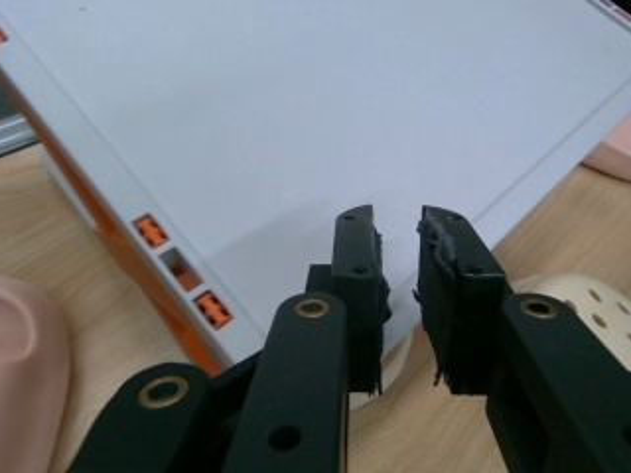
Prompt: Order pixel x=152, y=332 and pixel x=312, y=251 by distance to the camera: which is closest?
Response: Pixel x=312, y=251.

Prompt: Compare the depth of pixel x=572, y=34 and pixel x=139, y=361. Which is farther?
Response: Pixel x=139, y=361.

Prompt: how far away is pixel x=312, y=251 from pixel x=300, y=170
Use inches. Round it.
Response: Roughly 1 in.

